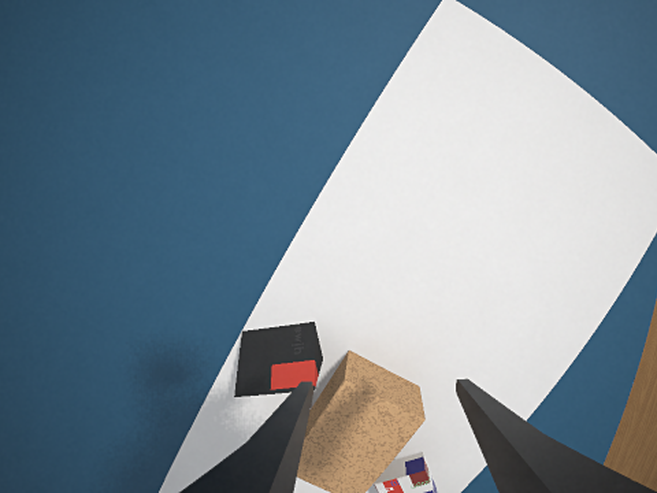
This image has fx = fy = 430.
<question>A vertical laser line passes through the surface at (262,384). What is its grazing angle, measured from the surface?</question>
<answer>33 deg</answer>
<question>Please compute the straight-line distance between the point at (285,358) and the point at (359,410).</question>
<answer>6 centimeters</answer>
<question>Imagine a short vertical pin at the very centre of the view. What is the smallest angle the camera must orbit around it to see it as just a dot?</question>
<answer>13 deg</answer>
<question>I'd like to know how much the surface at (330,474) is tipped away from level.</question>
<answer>0 deg</answer>
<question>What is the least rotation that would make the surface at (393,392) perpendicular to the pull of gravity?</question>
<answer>90 deg</answer>
